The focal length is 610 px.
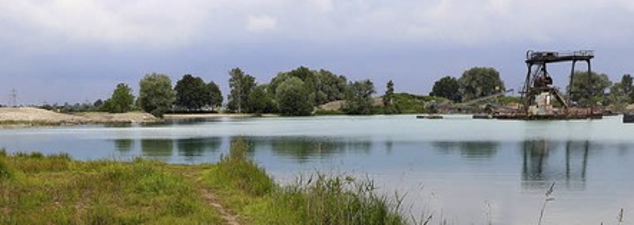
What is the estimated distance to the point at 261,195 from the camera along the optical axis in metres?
17.8

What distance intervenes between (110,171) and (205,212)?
835 cm

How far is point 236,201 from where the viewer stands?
16.5 meters

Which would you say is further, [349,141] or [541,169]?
[349,141]

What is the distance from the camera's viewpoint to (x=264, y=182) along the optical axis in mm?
19011

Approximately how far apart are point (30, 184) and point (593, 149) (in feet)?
125

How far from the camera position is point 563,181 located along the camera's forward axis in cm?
2675

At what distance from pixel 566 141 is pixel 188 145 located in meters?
32.7

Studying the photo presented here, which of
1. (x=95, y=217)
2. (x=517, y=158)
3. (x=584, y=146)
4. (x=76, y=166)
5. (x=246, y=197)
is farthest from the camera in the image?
(x=584, y=146)

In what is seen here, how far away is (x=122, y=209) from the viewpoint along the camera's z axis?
46.1ft

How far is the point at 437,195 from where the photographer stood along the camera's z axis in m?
22.0

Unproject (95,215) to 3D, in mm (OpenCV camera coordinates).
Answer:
(-4587, 2131, 12566)

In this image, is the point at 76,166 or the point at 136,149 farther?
the point at 136,149

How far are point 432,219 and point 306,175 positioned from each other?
1031 centimetres

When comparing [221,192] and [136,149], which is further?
[136,149]

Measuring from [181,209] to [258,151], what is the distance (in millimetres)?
30452

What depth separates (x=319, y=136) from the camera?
206 feet

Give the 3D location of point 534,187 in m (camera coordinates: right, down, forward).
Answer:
(8.74, 3.00, 24.68)

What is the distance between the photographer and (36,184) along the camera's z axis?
60.2ft

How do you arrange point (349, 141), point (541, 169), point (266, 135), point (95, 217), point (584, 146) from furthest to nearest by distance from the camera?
point (266, 135) → point (349, 141) → point (584, 146) → point (541, 169) → point (95, 217)

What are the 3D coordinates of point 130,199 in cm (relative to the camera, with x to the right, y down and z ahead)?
(-474, 222, 1549)

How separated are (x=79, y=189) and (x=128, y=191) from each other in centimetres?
142

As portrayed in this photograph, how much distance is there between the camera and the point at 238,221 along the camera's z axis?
45.7ft
